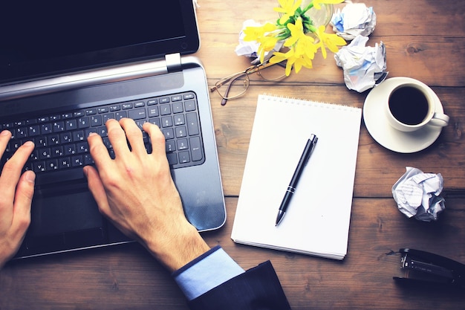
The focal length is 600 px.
Input: Compute the depth of the white coffee cup in camera coordinates. Use millimetres. A rough figure will do.
Output: 821 mm
Input: What's the z-distance of the black ballpoint pen from the camera, in millimetres? A rough figure will do.
Output: 839 mm
Input: Could you estimate how far the spiral notebook is from the camera, in millimetres? A rough figure will do.
Output: 848 mm
Input: The blue shirt cuff is how far from the camera, in millimetres? A rough figure will do.
Output: 798 mm
Input: What's the camera depth reading for point [301, 247], in millimetres? A rough figure will do.
Output: 836 mm
Input: How far off is the eyeglasses from whoever took this picture, in millimetres? A rough figure will do.
Output: 875 mm
